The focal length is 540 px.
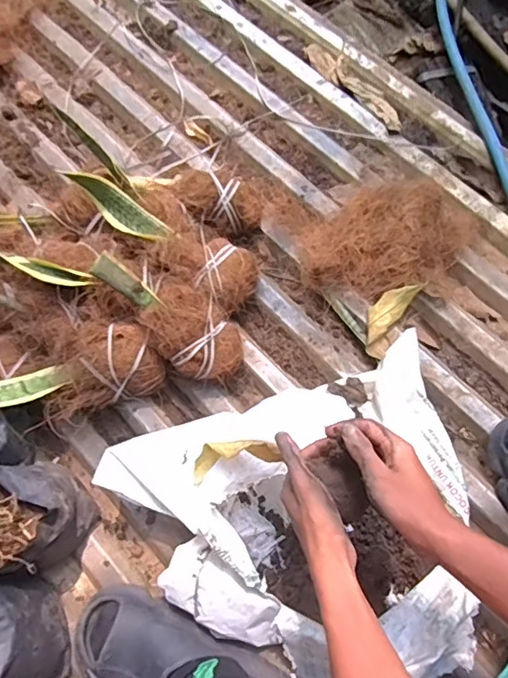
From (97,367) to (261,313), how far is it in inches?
9.48

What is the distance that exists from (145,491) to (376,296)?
0.41m

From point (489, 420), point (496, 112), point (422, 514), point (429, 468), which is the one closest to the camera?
point (422, 514)

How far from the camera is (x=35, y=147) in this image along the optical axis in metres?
0.96

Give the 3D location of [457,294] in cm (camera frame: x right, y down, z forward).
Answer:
(29.9, -6.4, 77.7)

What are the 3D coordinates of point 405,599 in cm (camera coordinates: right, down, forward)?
(17.8, 30.6, 60.7)

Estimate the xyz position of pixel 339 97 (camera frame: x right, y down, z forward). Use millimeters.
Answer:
(146, -402, 923)

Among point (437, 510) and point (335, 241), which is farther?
point (335, 241)

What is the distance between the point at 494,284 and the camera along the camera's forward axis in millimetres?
770

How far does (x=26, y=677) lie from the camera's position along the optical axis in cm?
59.4

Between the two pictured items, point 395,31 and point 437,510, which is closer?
point 437,510

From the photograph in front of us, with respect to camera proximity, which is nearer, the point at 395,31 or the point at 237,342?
the point at 237,342

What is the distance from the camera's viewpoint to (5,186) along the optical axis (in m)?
0.94

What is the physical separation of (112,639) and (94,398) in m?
0.29

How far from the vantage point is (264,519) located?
27.63 inches

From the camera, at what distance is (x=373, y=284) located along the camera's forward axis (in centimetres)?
77.1

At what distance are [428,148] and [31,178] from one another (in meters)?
0.65

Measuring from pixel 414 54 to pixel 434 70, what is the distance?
58mm

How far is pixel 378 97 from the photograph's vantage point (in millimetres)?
915

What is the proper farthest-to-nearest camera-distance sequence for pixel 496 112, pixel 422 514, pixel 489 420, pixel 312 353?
pixel 496 112, pixel 312 353, pixel 489 420, pixel 422 514

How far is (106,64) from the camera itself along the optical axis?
1.04 meters

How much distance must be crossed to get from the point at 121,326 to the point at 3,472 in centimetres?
22.0

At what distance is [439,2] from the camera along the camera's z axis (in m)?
0.97
